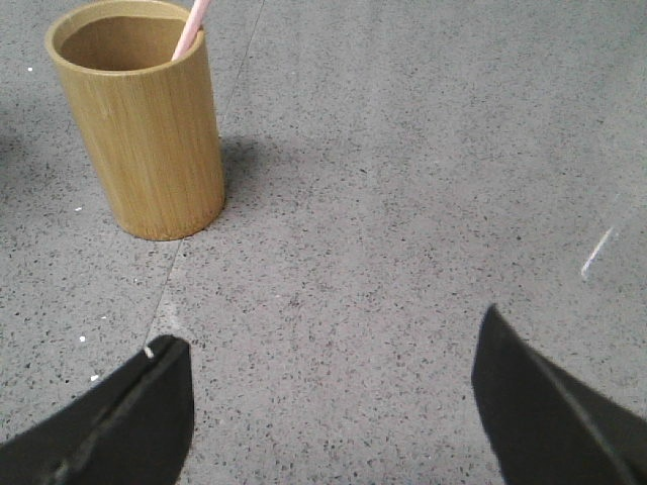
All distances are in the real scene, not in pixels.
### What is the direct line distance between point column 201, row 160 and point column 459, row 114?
0.253 metres.

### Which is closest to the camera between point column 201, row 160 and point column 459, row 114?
Point column 201, row 160.

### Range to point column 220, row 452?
0.259 metres.

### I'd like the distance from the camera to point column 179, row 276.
0.328 metres.

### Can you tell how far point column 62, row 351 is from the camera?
0.291 metres.

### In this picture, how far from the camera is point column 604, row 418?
0.075 metres.

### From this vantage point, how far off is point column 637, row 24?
0.583 metres.

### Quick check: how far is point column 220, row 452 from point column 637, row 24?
0.639 metres.

